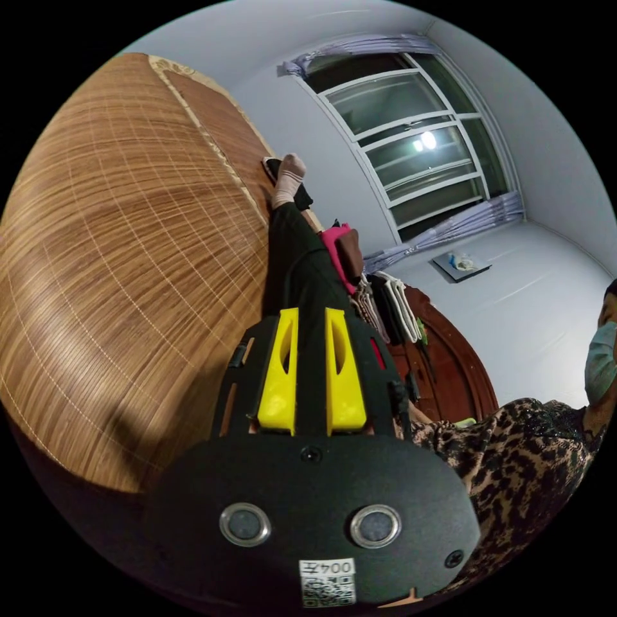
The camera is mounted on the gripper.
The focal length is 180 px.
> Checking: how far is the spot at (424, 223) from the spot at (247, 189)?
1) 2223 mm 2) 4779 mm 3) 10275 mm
1
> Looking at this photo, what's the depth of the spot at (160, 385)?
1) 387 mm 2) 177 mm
2
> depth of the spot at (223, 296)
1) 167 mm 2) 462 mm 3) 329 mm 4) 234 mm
3
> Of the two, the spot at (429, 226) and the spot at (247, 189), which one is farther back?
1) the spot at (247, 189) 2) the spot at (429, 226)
2
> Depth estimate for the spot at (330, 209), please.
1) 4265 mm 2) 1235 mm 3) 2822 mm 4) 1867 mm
4
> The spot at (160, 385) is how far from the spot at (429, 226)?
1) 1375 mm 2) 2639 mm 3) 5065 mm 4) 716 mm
2
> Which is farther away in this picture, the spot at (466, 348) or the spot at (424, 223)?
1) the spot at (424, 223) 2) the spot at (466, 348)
1
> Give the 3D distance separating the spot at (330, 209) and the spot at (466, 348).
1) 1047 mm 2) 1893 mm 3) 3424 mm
2
